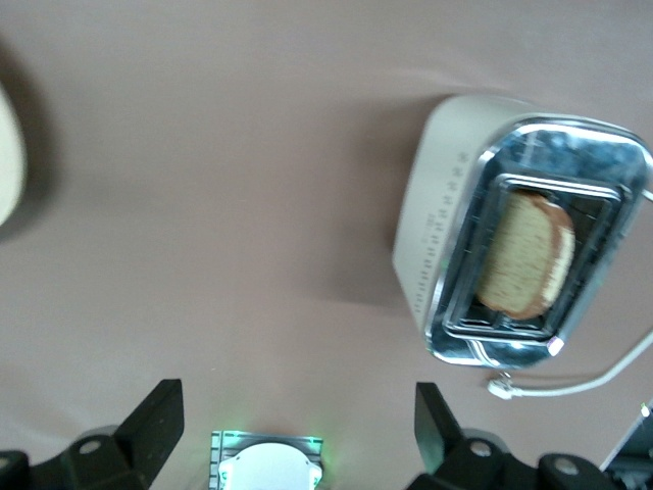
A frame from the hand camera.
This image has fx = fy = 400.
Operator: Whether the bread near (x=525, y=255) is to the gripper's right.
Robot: Yes
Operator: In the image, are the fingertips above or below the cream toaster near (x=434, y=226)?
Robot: Below
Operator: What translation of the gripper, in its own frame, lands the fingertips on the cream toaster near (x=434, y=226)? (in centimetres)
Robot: 11.4 cm right / 5.4 cm up / 22.5 cm forward
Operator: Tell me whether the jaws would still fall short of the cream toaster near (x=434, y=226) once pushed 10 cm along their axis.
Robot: Yes
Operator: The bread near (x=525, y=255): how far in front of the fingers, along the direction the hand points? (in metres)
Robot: Approx. 0.161 m
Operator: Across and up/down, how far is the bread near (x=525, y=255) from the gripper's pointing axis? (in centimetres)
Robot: 17.3 cm right / 3.4 cm up
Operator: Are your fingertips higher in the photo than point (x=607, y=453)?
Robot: Yes
